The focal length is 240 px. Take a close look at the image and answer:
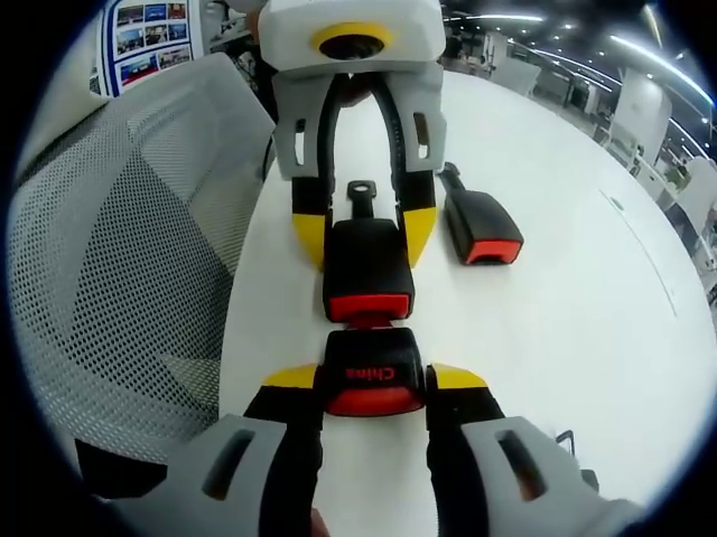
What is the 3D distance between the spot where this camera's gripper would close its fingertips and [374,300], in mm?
45

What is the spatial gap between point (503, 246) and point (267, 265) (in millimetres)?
183

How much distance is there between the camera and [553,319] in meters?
0.148

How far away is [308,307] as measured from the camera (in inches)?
6.17

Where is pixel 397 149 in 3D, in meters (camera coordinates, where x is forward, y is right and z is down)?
(0.122, 0.018, -0.068)

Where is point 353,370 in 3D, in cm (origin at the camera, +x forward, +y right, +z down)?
(10.7, -0.6, 4.9)

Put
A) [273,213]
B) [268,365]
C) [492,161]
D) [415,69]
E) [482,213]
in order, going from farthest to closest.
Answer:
[492,161]
[273,213]
[482,213]
[268,365]
[415,69]

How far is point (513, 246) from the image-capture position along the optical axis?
0.516 ft

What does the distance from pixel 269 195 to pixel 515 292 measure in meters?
0.255

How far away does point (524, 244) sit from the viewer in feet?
0.644

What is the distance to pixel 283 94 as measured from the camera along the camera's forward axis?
3.60 inches

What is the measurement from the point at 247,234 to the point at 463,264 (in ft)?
0.625

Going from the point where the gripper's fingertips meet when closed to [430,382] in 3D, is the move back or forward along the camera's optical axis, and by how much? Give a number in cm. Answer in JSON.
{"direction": "back", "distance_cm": 3.1}

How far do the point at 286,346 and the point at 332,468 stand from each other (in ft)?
0.266

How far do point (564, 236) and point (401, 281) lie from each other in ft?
0.750

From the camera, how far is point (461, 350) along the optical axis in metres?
0.138

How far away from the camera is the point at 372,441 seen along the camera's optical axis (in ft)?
0.346

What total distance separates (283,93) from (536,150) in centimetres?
44.0

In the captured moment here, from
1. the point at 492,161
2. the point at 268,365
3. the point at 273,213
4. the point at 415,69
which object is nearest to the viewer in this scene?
the point at 415,69

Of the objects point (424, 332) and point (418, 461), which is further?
point (424, 332)

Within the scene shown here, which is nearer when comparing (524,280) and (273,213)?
(524,280)

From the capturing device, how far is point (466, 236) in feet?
0.539

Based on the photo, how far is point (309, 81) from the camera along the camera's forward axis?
89mm

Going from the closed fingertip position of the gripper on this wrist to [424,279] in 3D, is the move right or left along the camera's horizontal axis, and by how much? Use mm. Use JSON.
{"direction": "right", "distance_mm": 39}

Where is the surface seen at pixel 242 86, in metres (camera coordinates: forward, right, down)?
(0.232, -0.177, -0.264)

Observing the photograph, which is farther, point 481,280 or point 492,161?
point 492,161

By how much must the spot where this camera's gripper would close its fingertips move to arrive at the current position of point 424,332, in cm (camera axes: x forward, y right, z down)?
(2.1, 3.4, -2.1)
